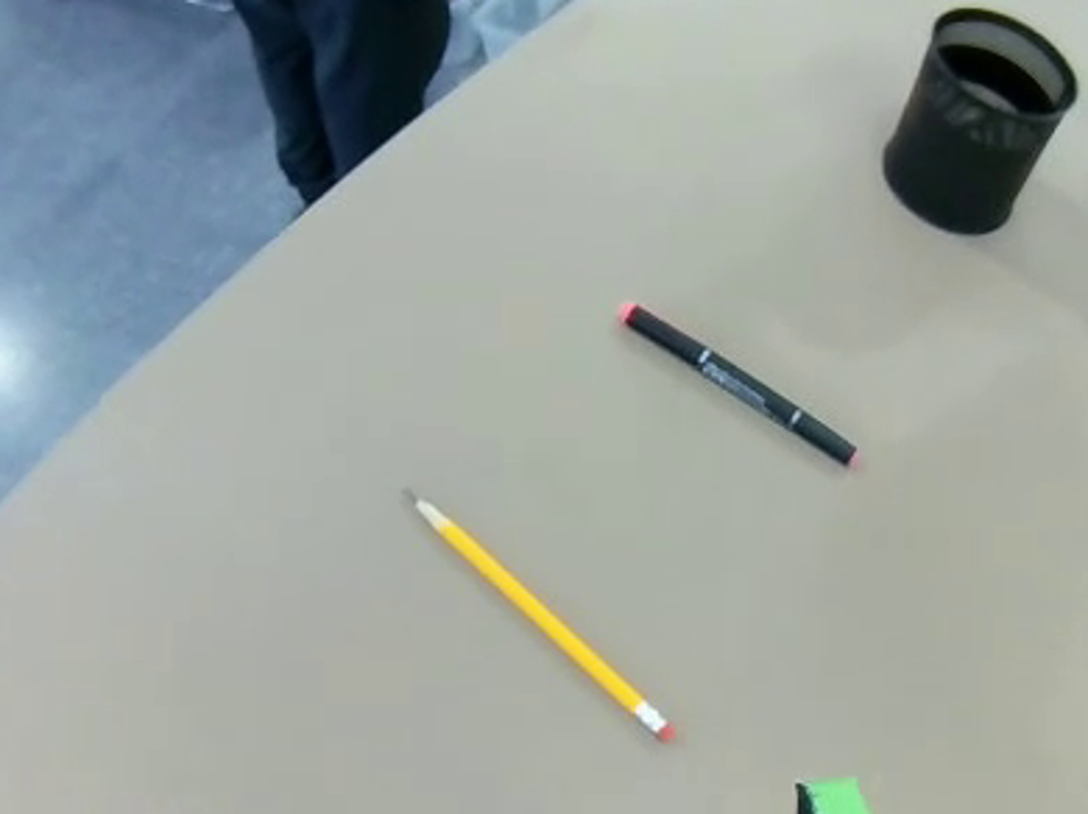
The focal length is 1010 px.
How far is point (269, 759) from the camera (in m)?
0.422
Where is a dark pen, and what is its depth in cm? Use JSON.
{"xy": [634, 316], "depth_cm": 48.3}
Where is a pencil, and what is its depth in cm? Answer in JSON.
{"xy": [442, 525], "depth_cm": 45.1}
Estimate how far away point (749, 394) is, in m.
0.468
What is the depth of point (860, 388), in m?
0.475
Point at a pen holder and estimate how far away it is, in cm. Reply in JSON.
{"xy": [983, 165], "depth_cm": 45.6}
